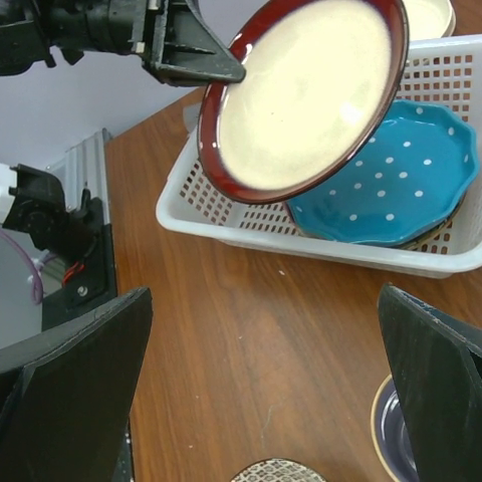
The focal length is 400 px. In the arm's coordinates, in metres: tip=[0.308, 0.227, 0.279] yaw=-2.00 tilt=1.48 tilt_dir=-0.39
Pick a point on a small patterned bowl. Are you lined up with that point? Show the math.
Small patterned bowl: at (407, 180)
Where the gripper would land if lowered vertically: (372, 419)
Gap right in the picture ≈ 0.074 m
Gap up in the picture ≈ 0.209 m
Picture right, in the arm's axes = (cos(yaw), sin(yaw)) = (cos(-2.00), sin(-2.00)) = (-0.416, -0.909)
Picture up, in the arm's axes = (-sin(yaw), cos(yaw)) = (0.909, -0.416)
Move = gap right × picture right + gap up × picture up = 0.074 × (-0.416, -0.909) + 0.209 × (0.909, -0.416) = (0.159, -0.154) m
New position = tip + move = (0.308, 0.227) + (0.159, -0.154) = (0.467, 0.073) m
Distance to move = √(0.159² + (-0.154)²) = 0.221 m
Lined up (within 0.02 m)? 0.221 ≥ 0.02, so no
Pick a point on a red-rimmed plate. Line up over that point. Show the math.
Red-rimmed plate: at (211, 104)
Where the gripper would land if lowered vertically: (372, 419)
Gap right in the picture ≈ -0.088 m
Gap up in the picture ≈ 0.255 m
Picture right, in the arm's axes = (cos(yaw), sin(yaw)) = (cos(-2.00), sin(-2.00)) = (-0.416, -0.909)
Picture up, in the arm's axes = (-sin(yaw), cos(yaw)) = (0.909, -0.416)
Move = gap right × picture right + gap up × picture up = -0.088 × (-0.416, -0.909) + 0.255 × (0.909, -0.416) = (0.268, -0.026) m
New position = tip + move = (0.308, 0.227) + (0.268, -0.026) = (0.576, 0.201) m
Distance to move = √(0.268² + (-0.026)²) = 0.269 m
Lined up before the move (within 0.02 m)? 0.269 ≥ 0.02, so no
